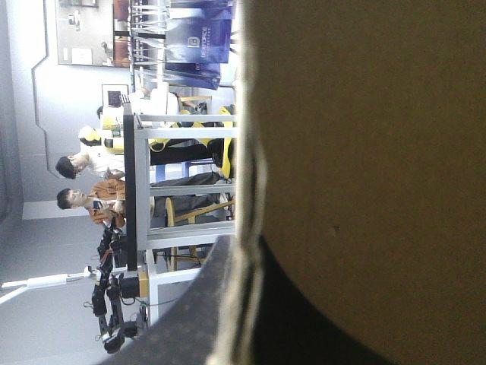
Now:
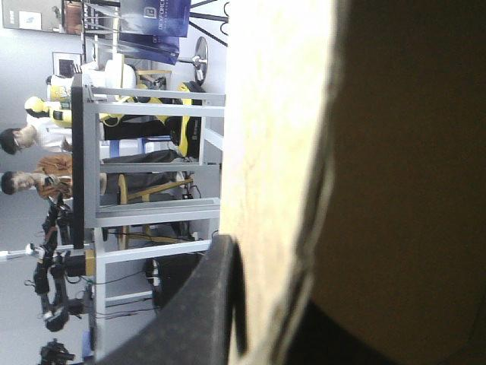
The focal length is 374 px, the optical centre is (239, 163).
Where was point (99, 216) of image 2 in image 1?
[149, 238]
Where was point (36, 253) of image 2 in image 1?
[94, 275]
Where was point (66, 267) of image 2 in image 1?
[121, 288]
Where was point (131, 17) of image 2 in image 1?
[176, 47]
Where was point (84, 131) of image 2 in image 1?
[135, 156]
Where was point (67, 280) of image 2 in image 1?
[123, 302]
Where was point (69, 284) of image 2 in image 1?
[124, 305]
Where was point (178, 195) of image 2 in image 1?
[221, 217]
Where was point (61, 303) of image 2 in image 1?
[117, 325]
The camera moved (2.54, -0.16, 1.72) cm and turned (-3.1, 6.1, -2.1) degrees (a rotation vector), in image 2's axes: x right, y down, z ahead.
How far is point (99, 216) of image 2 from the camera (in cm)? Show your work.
Same point in image 1: (149, 238)
Lens distortion: small
Without the rotation = (149, 238) rotated by (3.1, -6.1, 2.1) degrees = (104, 215)
Disparity in x = 104 - 99 = 5 px, too small to triangulate
Depth by eye ≈ 190.6 cm
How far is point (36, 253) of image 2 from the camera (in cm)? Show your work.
Same point in image 1: (94, 275)
Lens distortion: small
Without the rotation = (94, 275) rotated by (3.1, -6.1, 2.1) degrees = (45, 252)
Disparity in x = 45 - 36 = 9 px, too small to triangulate
Depth by eye ≈ 184.7 cm
